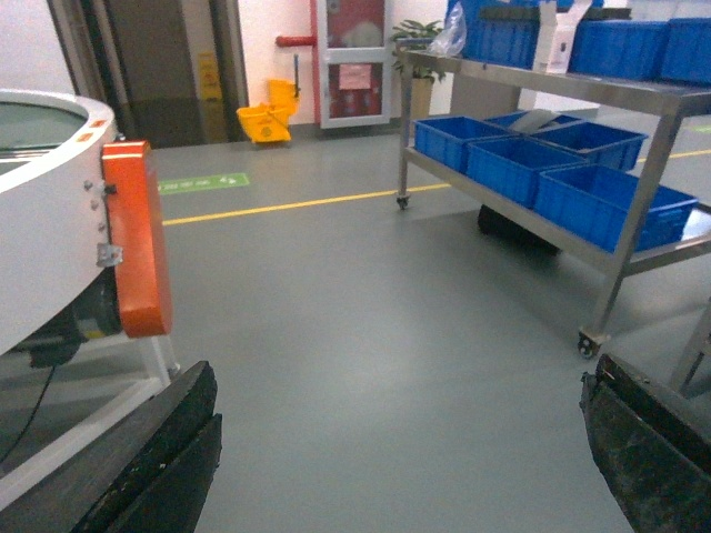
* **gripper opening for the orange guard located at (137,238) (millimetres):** 112
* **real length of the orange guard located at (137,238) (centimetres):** 43.4
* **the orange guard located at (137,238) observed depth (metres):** 0.992
